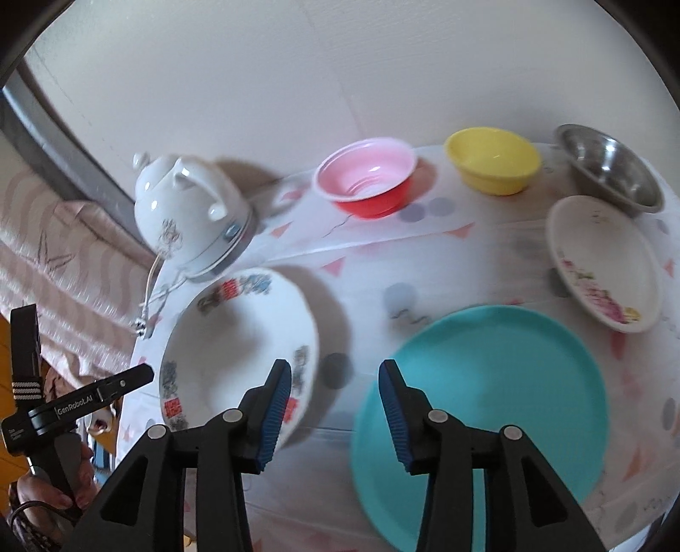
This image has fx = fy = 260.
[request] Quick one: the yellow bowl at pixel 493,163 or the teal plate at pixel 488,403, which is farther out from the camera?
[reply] The yellow bowl.
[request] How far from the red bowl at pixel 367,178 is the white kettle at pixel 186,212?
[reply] 23.0 centimeters.
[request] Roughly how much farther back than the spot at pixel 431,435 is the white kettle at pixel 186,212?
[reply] 19.7 centimeters.
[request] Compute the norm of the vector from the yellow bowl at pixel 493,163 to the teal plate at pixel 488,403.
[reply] 28.9 centimeters.
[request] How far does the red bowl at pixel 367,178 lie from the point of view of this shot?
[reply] 31.7 centimeters.
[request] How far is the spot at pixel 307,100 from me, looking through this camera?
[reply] 28.6 centimeters.
